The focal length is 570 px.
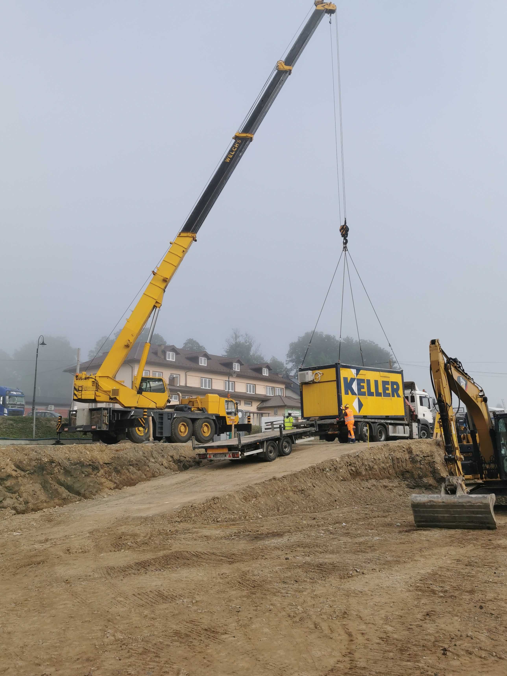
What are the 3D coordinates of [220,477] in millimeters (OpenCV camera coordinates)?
(-1037, 4339, 17669)

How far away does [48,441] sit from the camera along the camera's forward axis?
80.3 ft

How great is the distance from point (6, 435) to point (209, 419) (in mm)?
12029

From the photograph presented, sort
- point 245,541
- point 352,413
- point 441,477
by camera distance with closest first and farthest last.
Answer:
point 245,541
point 441,477
point 352,413

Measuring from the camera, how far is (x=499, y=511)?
42.9ft

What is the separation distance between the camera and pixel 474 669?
4.64 m

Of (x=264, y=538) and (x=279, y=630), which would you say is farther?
(x=264, y=538)

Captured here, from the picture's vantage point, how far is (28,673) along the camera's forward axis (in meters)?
4.86

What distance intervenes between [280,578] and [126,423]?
16761 millimetres

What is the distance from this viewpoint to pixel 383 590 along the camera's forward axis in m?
6.86

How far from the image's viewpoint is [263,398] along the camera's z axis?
68.6 meters

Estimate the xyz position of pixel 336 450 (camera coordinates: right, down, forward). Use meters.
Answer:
(2.81, 3.81, 19.21)

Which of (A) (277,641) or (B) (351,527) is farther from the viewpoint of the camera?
(B) (351,527)

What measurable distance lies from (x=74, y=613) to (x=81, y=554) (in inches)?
151

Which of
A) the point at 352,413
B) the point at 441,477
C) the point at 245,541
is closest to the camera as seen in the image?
the point at 245,541

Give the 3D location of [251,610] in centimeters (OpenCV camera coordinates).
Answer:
(-3, 301, 628)

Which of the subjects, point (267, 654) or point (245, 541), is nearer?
point (267, 654)

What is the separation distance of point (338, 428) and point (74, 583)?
15.5 meters

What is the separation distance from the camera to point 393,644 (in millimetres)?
5199

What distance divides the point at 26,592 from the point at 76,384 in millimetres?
15208

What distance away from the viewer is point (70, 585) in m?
7.91

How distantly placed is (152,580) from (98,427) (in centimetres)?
1540

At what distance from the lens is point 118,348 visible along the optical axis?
75.5 ft
